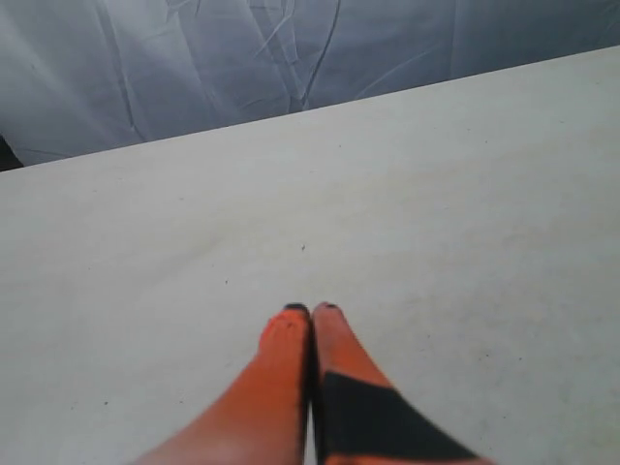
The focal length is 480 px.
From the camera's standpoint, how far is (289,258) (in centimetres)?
48.3

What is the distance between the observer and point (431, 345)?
0.41 meters

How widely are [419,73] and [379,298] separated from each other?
1.561 feet

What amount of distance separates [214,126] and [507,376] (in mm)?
588

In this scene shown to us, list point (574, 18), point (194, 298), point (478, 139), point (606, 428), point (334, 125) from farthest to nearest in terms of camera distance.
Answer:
point (574, 18) → point (334, 125) → point (478, 139) → point (194, 298) → point (606, 428)

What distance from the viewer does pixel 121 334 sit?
44.6 cm

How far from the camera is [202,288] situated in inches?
18.52

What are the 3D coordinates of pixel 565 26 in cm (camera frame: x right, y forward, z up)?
(40.5, 76.0, 29.0)

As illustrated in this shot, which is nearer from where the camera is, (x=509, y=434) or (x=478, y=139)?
(x=509, y=434)

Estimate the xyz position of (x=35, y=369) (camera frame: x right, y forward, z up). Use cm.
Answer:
(-24.5, 43.2, -14.2)

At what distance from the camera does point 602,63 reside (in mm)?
646

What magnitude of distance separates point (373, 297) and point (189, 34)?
47.1cm

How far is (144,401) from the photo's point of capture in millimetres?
401

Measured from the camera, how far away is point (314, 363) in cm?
9.5

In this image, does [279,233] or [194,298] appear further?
[279,233]

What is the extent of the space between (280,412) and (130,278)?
45.6 cm

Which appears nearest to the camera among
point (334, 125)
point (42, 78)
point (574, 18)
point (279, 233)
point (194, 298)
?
point (194, 298)

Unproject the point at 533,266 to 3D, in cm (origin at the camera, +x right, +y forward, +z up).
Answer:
(20.9, 44.6, -5.2)

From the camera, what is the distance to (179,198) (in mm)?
561

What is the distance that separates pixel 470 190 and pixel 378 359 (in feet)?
0.73

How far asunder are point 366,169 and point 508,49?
394mm

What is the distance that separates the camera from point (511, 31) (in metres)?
0.75

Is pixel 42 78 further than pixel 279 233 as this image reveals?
Yes
